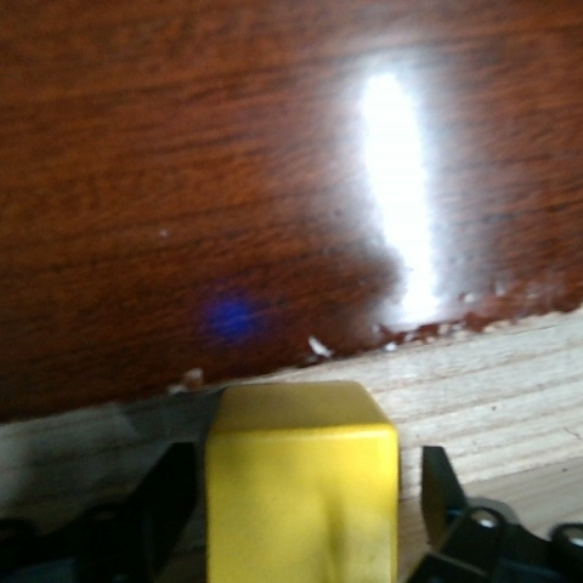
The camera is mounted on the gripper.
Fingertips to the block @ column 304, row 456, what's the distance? About 0.059 m from the block @ column 304, row 456.
